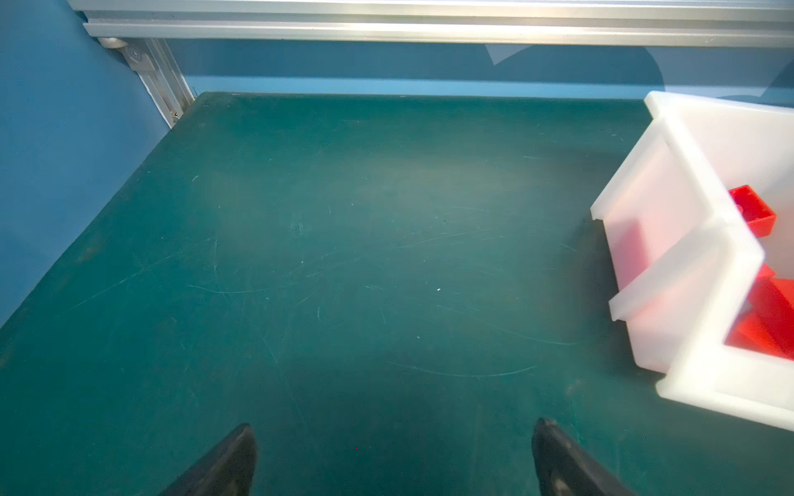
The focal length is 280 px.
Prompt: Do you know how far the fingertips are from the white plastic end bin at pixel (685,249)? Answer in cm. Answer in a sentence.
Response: That's about 15.4 cm.

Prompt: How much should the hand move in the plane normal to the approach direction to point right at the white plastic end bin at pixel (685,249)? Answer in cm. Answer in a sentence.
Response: Shift 13.9 cm to the right and 3.2 cm up.

